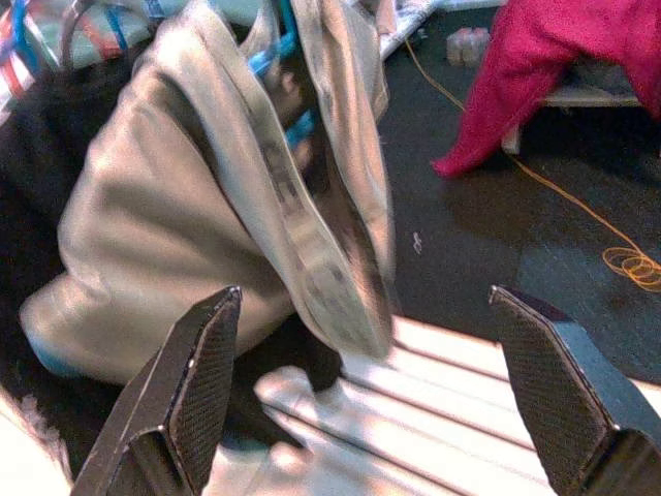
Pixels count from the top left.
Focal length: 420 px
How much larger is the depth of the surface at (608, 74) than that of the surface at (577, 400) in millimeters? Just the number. 1040
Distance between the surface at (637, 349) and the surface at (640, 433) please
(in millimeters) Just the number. 954
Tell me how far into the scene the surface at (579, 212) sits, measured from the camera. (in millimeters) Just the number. 1087
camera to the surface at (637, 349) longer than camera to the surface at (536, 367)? yes
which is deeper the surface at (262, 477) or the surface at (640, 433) surface at (262, 477)
